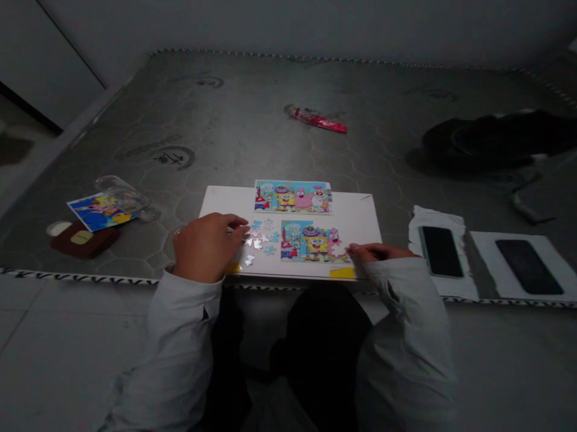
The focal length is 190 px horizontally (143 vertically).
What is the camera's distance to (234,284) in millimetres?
403

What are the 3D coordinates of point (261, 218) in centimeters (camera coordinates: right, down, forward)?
(-5.3, 0.8, 35.2)

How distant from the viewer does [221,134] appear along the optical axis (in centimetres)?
64.4

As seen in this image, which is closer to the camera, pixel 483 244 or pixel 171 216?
pixel 171 216

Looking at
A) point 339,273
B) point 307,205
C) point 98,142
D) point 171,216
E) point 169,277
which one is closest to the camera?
point 169,277

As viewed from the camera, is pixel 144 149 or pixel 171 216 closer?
pixel 171 216

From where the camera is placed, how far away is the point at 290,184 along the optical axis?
1.307ft

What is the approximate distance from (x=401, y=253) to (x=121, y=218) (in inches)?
23.41

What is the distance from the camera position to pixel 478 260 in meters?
0.52

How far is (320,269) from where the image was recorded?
32.7 cm

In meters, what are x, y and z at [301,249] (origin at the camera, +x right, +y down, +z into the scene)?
(0.020, 0.078, 0.336)

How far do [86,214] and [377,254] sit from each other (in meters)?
0.65

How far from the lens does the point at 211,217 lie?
0.752ft

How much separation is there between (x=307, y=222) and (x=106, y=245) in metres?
0.48

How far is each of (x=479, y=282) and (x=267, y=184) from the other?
0.58 m

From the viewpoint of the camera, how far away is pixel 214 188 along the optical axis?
364mm

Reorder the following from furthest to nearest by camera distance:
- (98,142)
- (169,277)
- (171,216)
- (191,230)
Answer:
(98,142) > (171,216) > (191,230) > (169,277)

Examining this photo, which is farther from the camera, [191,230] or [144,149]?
[144,149]

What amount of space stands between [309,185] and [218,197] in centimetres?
19.3

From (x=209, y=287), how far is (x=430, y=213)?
0.61 m

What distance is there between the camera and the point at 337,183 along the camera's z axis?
23.53 inches

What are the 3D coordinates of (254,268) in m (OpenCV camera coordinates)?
(-0.059, 0.118, 0.311)

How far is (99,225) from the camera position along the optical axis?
15.04 inches
